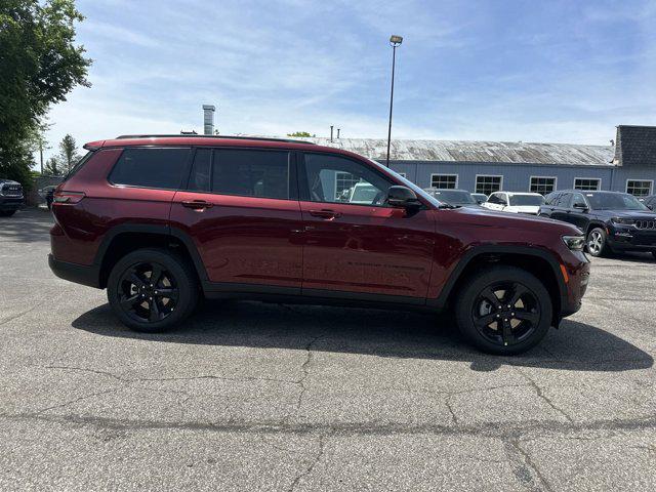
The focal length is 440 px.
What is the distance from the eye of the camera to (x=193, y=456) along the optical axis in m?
2.32

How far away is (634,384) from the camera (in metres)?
3.38

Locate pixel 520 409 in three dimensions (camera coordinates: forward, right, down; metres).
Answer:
(2.94, 1.28, 1.09)

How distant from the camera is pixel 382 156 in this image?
94.2 feet

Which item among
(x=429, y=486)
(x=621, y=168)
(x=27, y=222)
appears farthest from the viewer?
(x=621, y=168)

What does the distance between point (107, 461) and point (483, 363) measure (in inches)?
113

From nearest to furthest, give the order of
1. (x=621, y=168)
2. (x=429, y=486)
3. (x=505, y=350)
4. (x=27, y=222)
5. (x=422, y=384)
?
(x=429, y=486), (x=422, y=384), (x=505, y=350), (x=27, y=222), (x=621, y=168)

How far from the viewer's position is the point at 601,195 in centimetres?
1141

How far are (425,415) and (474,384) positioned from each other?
675mm

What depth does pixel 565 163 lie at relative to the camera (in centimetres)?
2836

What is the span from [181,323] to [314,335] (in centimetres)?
131

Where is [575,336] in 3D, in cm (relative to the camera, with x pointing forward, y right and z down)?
(453, 254, 93)

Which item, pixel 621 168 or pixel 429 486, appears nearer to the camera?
pixel 429 486

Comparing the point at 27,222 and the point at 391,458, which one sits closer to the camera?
the point at 391,458

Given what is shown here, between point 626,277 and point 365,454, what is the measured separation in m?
7.85

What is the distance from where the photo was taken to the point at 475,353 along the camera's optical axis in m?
3.98

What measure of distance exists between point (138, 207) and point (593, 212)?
1077 centimetres

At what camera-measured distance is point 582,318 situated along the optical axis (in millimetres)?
5227

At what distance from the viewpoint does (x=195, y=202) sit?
409cm

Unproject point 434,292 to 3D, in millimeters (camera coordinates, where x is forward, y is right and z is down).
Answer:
(3928, 945, 416)

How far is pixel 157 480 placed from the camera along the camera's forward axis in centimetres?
213

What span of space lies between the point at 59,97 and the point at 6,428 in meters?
25.2

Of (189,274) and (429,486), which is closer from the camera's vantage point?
(429,486)
